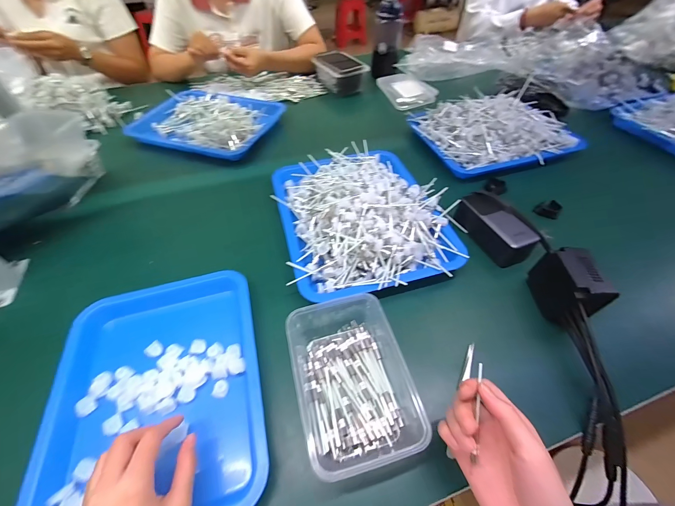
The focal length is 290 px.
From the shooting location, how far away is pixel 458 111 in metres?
0.639

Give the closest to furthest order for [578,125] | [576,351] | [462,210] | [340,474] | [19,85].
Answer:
[340,474] → [576,351] → [462,210] → [19,85] → [578,125]

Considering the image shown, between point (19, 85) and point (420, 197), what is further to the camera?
point (19, 85)

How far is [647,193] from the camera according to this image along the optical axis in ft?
2.925

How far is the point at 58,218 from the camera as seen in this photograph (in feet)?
1.675

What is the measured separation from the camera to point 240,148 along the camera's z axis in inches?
25.89

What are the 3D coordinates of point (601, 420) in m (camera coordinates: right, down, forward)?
(0.286, 0.182, 0.312)

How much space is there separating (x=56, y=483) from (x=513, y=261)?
61.2cm

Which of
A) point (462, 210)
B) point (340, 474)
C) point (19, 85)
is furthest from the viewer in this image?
point (19, 85)

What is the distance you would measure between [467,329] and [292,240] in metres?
0.296

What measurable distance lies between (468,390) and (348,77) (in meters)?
0.904

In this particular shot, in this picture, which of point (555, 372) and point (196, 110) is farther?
point (196, 110)

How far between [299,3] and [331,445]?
1.186 m

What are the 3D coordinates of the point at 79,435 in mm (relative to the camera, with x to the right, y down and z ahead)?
(-285, 201, 318)

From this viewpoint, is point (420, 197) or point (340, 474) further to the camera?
point (420, 197)

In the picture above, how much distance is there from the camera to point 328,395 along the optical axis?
32.7cm

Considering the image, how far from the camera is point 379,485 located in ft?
1.005

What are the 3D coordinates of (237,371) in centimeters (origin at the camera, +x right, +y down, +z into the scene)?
(-12.2, 14.4, 35.2)

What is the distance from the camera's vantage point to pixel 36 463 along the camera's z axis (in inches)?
11.17

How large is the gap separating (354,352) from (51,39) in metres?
1.187

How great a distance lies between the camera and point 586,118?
81.2cm

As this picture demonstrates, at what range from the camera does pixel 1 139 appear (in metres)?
0.536

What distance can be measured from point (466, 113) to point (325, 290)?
515 mm
